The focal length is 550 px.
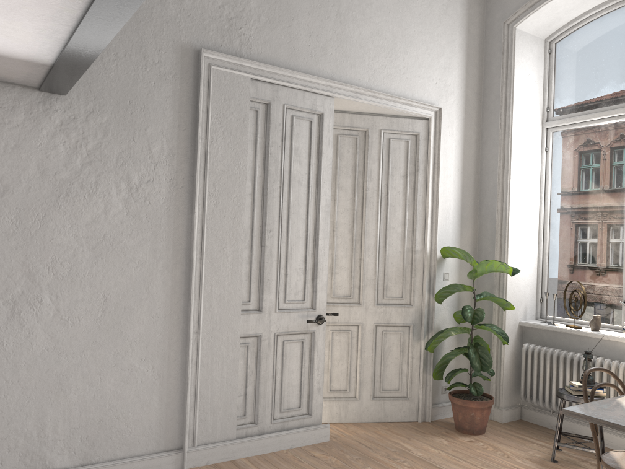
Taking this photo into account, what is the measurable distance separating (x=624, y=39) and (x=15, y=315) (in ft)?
17.3

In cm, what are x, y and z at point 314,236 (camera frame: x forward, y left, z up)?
(446, -2, -2)

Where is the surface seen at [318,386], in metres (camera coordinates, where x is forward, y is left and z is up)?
(4.46, -0.05, -1.24)

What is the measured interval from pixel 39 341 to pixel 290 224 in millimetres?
1928

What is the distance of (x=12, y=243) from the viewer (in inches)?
127

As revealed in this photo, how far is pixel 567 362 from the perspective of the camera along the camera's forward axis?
473 centimetres

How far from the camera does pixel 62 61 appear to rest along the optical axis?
274cm

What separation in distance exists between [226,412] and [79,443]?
3.29 feet

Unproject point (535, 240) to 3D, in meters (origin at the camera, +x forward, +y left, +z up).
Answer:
(5.41, -2.20, -0.06)

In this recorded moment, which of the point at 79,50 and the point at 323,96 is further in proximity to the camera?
the point at 323,96

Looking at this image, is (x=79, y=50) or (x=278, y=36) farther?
(x=278, y=36)

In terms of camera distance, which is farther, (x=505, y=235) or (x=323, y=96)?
(x=505, y=235)

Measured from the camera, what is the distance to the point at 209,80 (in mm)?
3906

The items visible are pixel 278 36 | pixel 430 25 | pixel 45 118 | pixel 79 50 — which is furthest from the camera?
pixel 430 25

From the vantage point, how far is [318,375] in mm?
4464

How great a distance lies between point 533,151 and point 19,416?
4841mm

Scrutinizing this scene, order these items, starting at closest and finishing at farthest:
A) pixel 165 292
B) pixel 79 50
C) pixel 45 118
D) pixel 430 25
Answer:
pixel 79 50
pixel 45 118
pixel 165 292
pixel 430 25

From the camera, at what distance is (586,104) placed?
5142mm

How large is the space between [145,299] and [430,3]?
12.1 ft

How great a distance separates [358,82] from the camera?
4663mm

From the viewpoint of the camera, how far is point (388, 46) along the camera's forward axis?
484 cm

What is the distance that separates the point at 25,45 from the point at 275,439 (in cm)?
312

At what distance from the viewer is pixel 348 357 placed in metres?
4.98
